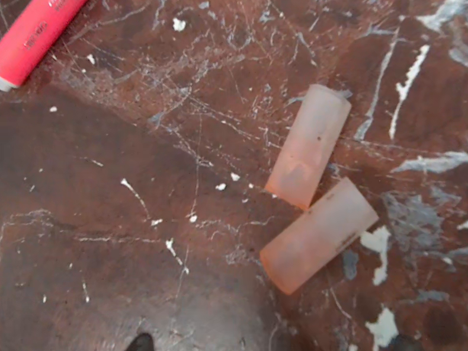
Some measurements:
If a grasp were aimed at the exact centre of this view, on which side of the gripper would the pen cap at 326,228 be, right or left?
right
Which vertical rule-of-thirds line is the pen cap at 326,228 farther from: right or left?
left
